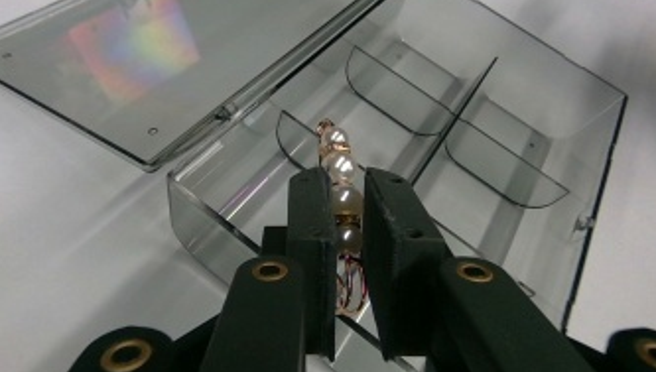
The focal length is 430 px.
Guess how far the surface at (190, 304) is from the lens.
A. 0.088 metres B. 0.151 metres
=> B.
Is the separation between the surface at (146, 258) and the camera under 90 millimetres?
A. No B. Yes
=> A.
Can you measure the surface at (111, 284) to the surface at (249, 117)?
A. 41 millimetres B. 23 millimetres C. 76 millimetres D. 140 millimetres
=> C.
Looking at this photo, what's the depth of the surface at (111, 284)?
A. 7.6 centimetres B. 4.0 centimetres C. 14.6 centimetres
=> C.
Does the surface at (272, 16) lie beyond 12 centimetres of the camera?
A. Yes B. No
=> A.
